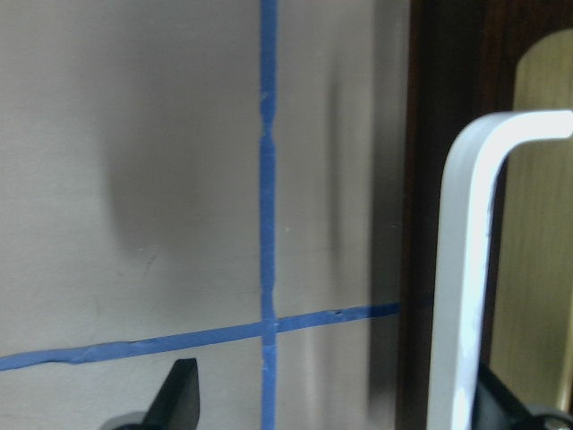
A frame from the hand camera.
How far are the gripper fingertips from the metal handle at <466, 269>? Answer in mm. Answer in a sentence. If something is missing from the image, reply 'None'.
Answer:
From the end effector fingertips to the metal handle at <466, 269> it is 65mm.
